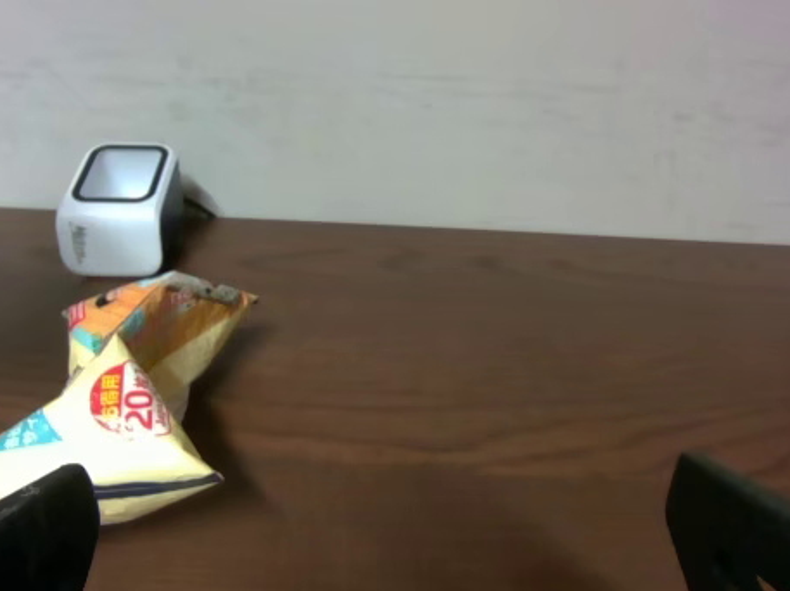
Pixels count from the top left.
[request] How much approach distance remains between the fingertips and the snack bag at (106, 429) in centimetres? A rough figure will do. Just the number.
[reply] 11
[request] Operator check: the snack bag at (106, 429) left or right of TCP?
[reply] left
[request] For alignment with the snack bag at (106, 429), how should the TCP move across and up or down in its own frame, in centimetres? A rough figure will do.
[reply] left: 11, then down: 7
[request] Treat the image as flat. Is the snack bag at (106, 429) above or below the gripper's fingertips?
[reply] above
